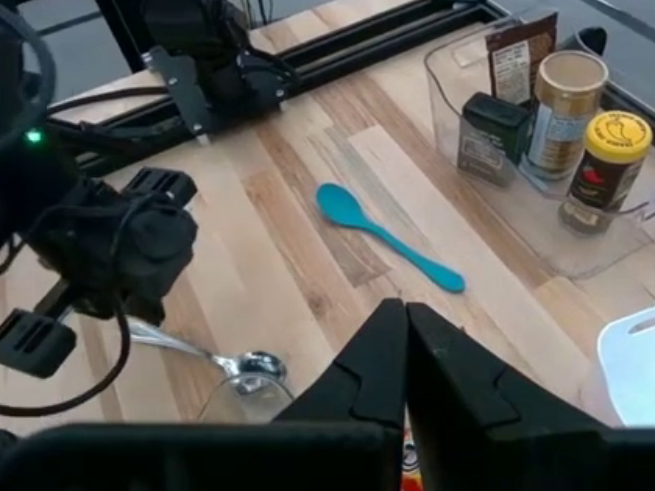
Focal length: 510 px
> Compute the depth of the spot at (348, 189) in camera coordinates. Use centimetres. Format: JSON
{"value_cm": 54.1}
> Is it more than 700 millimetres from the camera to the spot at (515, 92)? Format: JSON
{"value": false}
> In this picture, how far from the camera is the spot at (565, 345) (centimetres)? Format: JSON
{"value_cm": 40.5}
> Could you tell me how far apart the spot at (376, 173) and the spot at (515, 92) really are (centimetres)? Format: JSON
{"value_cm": 16.4}
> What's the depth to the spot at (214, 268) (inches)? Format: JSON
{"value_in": 19.8}
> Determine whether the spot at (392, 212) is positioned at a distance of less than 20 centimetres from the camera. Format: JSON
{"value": false}
